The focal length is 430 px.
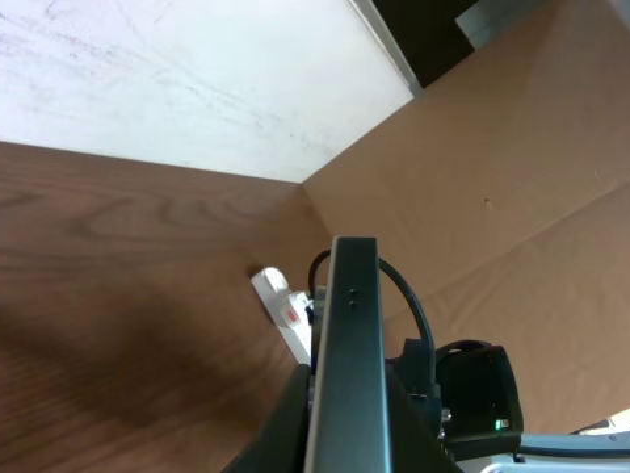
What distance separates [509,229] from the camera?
0.901 meters

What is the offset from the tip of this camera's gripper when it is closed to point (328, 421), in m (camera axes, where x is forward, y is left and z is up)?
(-0.027, 0.004, 0.004)

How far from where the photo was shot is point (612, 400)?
0.814 meters

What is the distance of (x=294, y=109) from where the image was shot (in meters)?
0.740

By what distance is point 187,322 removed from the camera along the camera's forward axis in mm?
523

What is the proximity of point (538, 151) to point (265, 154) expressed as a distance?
0.568 metres

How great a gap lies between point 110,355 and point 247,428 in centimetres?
18.1

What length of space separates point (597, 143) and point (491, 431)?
2.610 feet

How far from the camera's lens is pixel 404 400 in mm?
75

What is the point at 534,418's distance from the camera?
0.888 meters

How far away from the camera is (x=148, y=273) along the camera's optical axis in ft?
1.698

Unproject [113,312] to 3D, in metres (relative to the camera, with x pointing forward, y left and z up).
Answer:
(0.447, 0.204, -0.077)

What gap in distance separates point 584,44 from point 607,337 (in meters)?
0.596

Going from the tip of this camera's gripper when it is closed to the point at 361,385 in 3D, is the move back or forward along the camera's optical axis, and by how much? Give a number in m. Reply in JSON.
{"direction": "back", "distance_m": 0.021}

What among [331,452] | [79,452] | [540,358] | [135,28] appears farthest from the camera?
[540,358]

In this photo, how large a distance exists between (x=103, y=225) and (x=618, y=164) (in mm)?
906

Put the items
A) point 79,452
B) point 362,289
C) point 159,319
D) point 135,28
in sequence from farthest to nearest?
point 159,319
point 135,28
point 79,452
point 362,289

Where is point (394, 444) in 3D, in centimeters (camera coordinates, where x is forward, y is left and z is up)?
(6.1, -1.2, -3.0)

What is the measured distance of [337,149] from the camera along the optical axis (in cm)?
104.1

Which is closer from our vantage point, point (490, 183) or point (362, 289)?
point (362, 289)

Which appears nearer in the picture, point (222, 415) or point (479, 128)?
point (222, 415)

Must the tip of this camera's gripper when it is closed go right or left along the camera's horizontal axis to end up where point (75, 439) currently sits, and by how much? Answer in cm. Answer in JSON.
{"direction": "left", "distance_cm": 19.6}

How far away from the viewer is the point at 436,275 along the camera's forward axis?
976mm

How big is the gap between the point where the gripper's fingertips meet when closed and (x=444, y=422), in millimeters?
193

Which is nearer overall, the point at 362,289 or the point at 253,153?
the point at 362,289

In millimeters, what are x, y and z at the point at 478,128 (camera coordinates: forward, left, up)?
(917, -361, 239)

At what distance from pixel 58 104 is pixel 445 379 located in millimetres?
450
